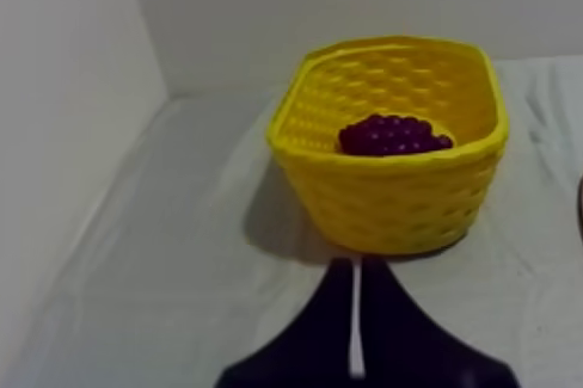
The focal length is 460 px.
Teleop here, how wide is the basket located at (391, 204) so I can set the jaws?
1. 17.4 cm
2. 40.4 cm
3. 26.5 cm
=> 1. 17.4 cm
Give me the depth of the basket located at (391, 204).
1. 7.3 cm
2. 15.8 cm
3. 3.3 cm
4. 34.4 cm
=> 4. 34.4 cm
